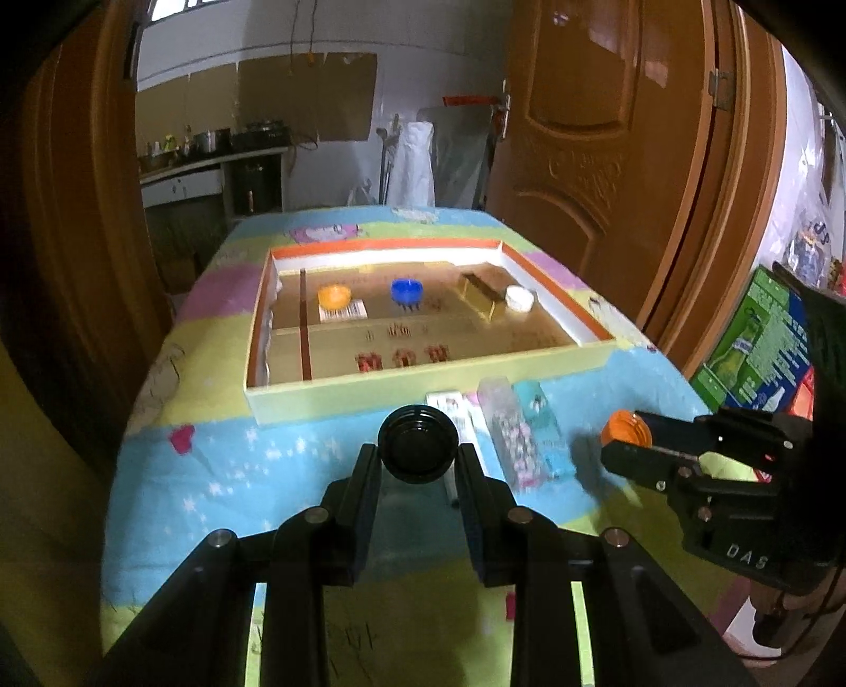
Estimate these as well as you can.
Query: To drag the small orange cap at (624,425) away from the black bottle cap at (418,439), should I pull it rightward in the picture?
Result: yes
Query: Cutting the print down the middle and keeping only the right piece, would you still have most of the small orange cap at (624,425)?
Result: yes
